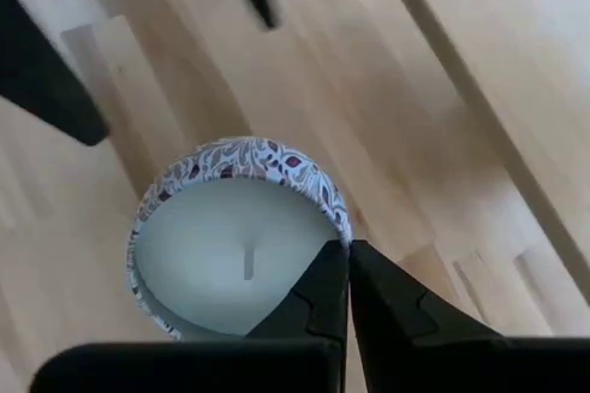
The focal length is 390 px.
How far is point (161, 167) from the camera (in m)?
0.262
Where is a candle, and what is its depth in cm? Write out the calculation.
Location: (242, 213)
Opposite edges: (143, 307), (312, 160)
Size in the image = √((312 − 143)² + (307 − 160)²) = 224 px
True size ≈ 6.3 cm
Depth = focal length × true size / size in the image = 390 × 6.3 / 224 = 11.0 cm
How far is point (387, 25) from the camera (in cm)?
32.9
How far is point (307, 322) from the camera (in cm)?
6.3
